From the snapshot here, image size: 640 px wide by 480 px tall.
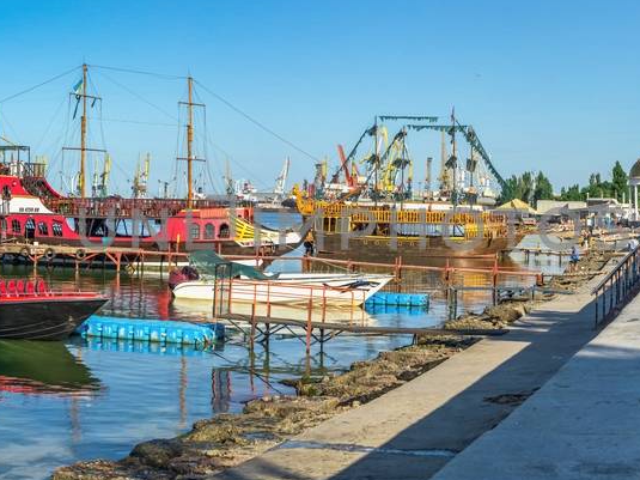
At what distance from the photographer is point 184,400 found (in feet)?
71.2

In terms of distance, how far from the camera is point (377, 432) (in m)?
11.5

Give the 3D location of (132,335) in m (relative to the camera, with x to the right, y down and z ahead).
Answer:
(-4.78, 2.44, 30.35)

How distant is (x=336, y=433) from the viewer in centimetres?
1154

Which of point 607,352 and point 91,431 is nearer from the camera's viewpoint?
point 607,352

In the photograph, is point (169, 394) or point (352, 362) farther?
point (352, 362)

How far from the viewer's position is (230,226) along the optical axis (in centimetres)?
6489

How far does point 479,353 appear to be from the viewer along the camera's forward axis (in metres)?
18.4

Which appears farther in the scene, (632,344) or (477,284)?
(477,284)

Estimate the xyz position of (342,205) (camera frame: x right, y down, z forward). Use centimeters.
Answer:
(134, -204, 6940)

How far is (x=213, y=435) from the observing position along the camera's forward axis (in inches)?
545

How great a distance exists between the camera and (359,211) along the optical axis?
233ft

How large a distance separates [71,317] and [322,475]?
22.3 meters

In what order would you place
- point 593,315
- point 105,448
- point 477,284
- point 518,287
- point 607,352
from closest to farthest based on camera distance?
point 607,352 < point 105,448 < point 593,315 < point 518,287 < point 477,284

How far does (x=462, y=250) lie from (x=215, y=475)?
5586 centimetres

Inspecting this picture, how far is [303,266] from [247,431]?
42748mm

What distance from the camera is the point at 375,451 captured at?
407 inches

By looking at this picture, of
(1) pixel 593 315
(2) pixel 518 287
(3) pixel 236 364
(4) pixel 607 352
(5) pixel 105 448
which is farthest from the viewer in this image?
(2) pixel 518 287

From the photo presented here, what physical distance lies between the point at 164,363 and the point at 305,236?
39.3m

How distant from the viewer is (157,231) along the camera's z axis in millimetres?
70825

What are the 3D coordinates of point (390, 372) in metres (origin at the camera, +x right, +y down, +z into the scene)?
(1.14, 2.13, 19.06)

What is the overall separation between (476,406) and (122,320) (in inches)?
777

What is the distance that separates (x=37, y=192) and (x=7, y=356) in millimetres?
42966
